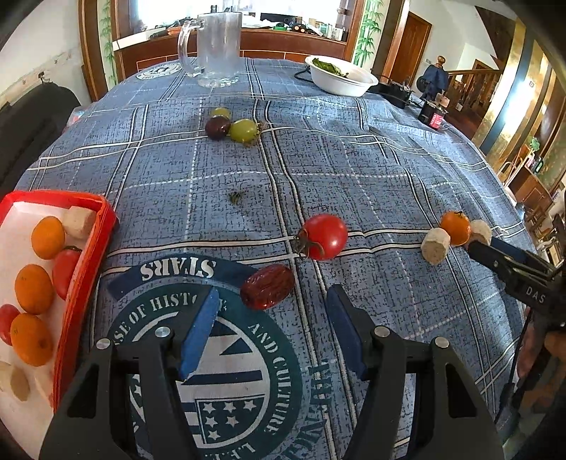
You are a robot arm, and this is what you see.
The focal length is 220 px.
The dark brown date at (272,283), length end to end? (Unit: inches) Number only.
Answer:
1.2
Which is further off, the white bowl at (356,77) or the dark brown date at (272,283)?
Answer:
white bowl
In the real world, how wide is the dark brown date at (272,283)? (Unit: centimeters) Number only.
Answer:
2.1
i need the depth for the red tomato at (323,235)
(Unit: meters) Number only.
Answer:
0.125
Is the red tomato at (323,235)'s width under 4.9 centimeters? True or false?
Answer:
True
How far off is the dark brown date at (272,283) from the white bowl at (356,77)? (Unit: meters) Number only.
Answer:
0.459
